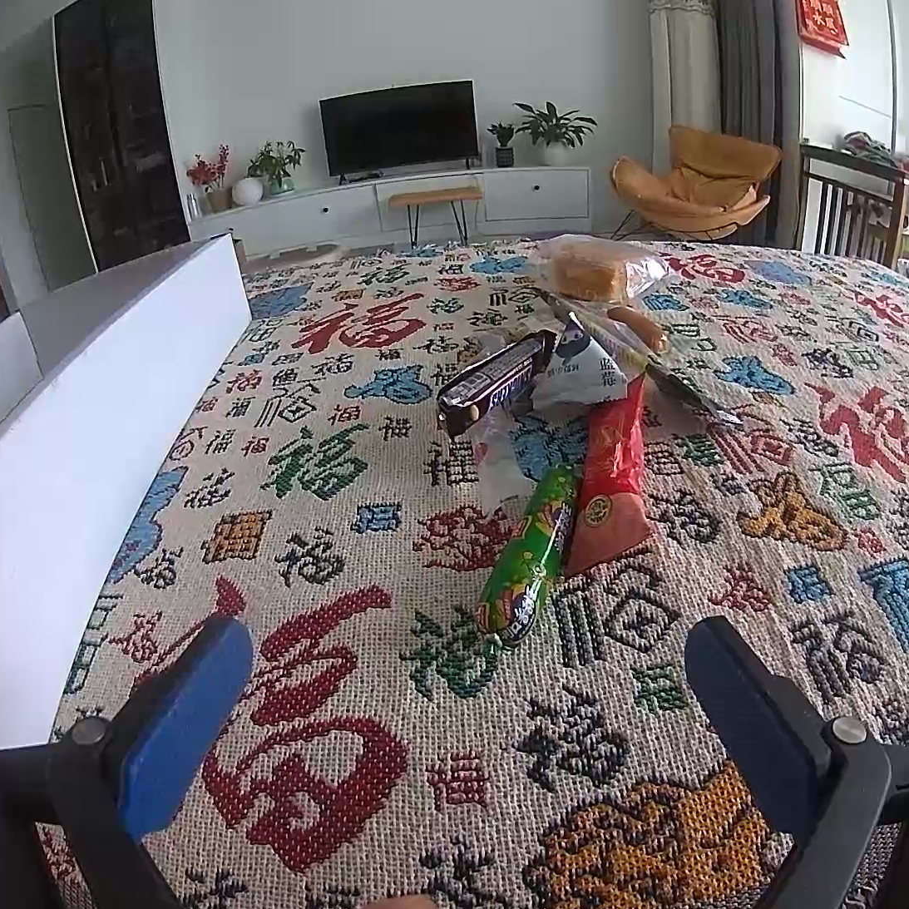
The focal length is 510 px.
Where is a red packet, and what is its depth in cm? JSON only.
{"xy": [613, 483], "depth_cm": 21.7}
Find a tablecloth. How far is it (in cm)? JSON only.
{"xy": [326, 741], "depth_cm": 16.1}
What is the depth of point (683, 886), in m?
0.109
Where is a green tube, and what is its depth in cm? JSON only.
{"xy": [527, 551], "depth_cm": 19.9}
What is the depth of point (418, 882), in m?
0.121
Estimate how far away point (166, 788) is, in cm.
6.2
